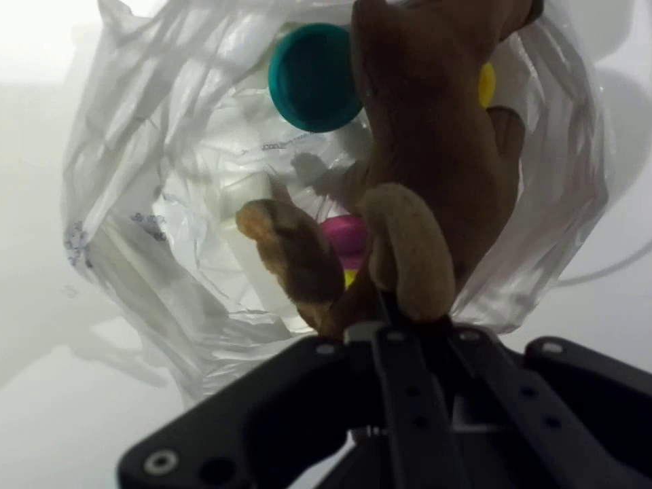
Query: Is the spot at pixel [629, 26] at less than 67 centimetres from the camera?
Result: yes
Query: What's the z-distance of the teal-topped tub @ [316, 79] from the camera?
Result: ~23.4 centimetres
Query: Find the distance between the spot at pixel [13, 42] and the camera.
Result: ~26.2 centimetres
